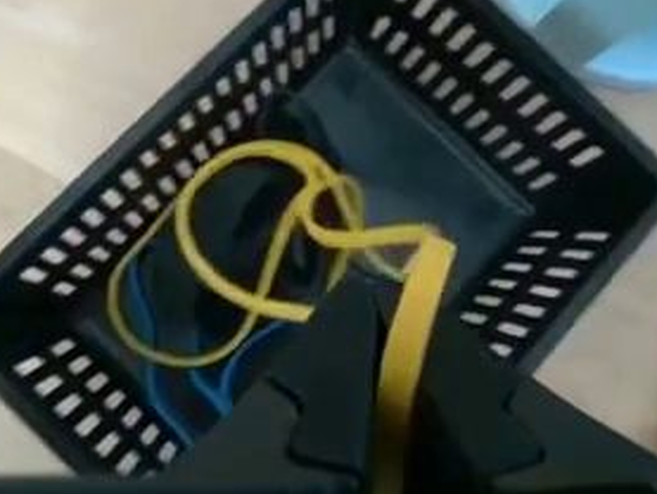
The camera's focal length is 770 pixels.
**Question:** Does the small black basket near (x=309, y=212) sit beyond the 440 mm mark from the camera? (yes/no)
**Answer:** no

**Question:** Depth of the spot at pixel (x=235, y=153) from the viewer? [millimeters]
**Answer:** 211 mm

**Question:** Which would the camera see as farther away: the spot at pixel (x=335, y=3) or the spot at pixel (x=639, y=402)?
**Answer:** the spot at pixel (x=639, y=402)

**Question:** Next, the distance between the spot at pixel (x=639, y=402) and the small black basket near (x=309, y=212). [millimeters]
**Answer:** 128 mm

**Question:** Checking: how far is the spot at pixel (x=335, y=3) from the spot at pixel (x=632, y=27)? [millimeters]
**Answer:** 82 mm

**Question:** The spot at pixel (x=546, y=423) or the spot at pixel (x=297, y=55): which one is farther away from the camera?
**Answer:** the spot at pixel (x=297, y=55)

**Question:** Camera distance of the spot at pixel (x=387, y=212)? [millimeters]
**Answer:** 246 mm

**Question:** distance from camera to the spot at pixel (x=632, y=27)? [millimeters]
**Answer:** 208 mm

